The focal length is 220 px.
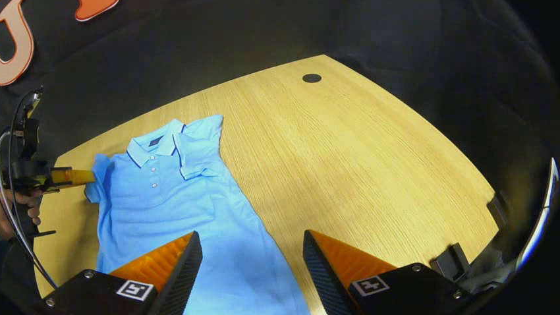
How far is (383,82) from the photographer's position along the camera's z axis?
24.66 inches

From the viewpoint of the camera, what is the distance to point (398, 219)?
0.267m

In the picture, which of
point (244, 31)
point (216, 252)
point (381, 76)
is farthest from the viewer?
point (381, 76)

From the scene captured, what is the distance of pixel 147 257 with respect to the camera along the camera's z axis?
0.306 feet

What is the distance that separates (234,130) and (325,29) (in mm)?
454

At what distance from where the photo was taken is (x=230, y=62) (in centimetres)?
52.8

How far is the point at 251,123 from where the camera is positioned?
445mm

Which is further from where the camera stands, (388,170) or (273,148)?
(273,148)

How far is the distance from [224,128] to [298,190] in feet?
0.762

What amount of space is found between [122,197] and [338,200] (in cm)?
40.8

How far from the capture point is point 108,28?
26.1 cm

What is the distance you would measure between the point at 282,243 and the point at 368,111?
0.349 metres

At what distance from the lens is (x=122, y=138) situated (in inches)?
18.92

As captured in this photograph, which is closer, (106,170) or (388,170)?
(388,170)

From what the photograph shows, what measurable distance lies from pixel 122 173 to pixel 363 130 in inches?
20.70

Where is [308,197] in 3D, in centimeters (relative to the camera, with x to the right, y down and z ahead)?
(4.3, 6.8, 31.4)

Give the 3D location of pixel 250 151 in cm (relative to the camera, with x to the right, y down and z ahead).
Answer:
(-5.4, -1.2, 39.0)

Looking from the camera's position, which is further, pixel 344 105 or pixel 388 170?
pixel 344 105

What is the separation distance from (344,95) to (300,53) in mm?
244

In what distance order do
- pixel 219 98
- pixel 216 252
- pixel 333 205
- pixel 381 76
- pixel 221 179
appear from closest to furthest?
pixel 216 252 < pixel 333 205 < pixel 221 179 < pixel 219 98 < pixel 381 76

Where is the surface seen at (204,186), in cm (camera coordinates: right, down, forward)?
(-12.7, 5.8, 33.9)

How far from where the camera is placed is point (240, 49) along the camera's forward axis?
1.627ft

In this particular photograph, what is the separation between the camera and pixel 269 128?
430 mm
